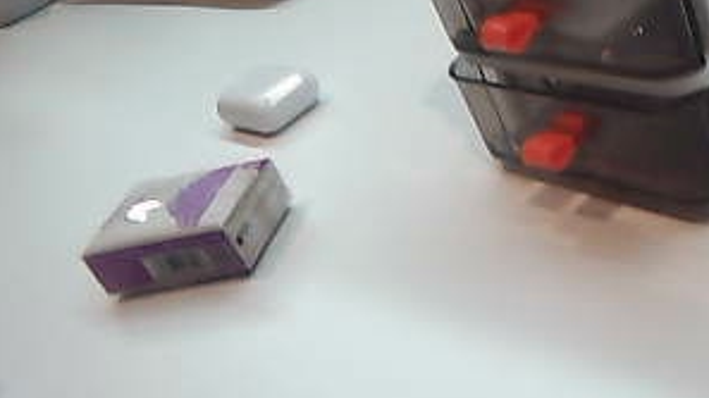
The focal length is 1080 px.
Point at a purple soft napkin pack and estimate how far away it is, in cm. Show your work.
Pixel: (189, 229)
Opposite edges: (81, 254), (289, 209)
Apparent span = sqrt((289 - 81)^2 + (254 - 209)^2) = 213 px
Actual span: about 9.1 cm
Distance = focal length * actual span / apparent span = 1080 * 9.1 / 213 = 46.1 cm
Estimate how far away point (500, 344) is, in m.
0.374
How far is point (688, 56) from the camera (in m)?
0.354
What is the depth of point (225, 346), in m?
0.431
